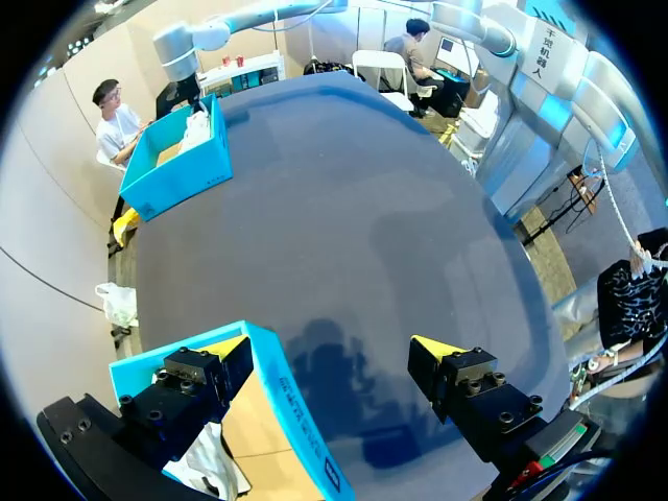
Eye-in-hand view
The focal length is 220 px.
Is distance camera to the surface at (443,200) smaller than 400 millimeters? No
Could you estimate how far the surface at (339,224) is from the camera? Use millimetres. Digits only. 455
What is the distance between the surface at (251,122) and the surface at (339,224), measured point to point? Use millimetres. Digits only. 538
